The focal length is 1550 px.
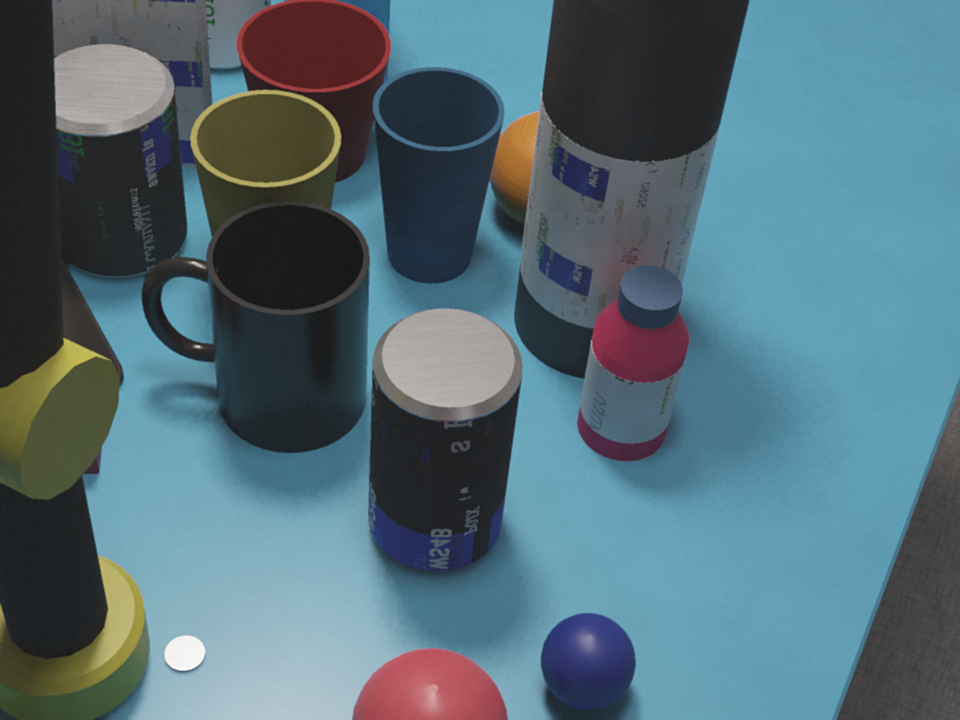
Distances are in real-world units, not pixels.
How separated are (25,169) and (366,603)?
315 millimetres

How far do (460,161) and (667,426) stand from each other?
17.4 centimetres

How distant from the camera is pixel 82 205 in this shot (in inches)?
32.26

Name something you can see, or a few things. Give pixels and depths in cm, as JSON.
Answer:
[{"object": "can", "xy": [118, 161], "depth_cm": 79.7}]

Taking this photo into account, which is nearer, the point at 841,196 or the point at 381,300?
the point at 381,300

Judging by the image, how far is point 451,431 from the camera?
2.176 feet

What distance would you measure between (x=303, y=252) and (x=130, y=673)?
0.753ft

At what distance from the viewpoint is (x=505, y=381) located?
66.9 centimetres

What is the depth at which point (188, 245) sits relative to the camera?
88.4 centimetres

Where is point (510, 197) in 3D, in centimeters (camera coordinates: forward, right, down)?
(88.1, 1.7, -9.2)

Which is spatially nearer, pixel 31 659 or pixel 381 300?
pixel 31 659

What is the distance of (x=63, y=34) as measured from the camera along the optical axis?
855 mm

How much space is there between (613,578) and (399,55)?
42.1cm

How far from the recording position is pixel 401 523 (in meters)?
0.720

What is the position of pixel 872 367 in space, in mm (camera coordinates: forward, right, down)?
(858, 218, 4)

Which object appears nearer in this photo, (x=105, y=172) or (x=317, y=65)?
(x=105, y=172)

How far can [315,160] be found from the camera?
82.1 centimetres

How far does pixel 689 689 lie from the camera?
2.342ft
